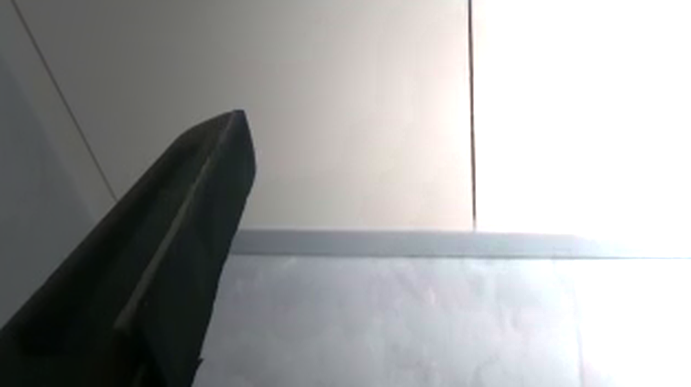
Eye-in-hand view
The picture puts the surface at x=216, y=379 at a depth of 90.5cm.
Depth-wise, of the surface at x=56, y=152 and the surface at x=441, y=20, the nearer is the surface at x=441, y=20.
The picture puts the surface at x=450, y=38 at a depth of 65.5cm.
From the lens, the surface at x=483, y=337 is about 88.4cm away.
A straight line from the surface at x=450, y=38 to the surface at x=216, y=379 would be 50.6cm long.
